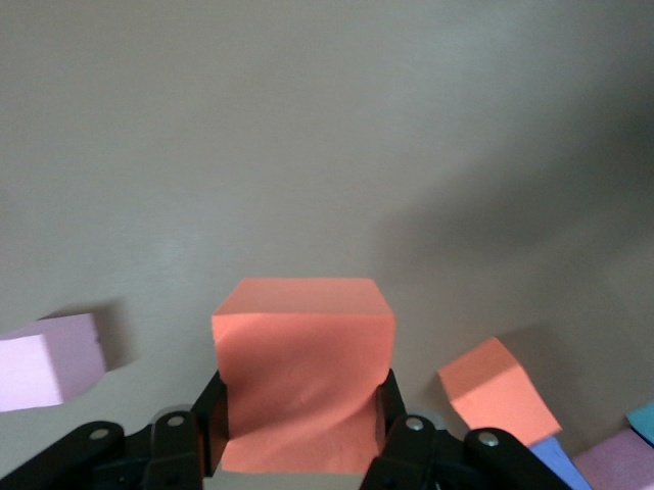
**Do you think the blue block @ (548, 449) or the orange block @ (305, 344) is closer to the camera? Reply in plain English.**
Looking at the blue block @ (548, 449) and the orange block @ (305, 344), the camera sits closer to the orange block.

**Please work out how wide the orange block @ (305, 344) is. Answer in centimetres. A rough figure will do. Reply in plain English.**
The orange block @ (305, 344) measures 6 cm across.

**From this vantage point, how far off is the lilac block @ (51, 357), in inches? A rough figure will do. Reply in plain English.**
The lilac block @ (51, 357) sits 13 in from the camera.

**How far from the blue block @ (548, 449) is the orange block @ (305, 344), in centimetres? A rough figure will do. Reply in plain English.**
The 3D distance between the orange block @ (305, 344) and the blue block @ (548, 449) comes to 28 cm.

